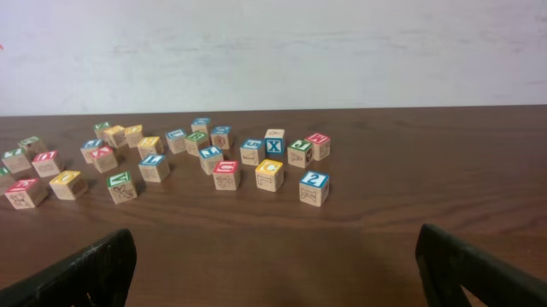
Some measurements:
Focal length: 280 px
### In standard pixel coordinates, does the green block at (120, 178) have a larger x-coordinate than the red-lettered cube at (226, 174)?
no

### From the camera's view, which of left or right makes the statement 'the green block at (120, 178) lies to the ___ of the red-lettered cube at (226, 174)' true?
left

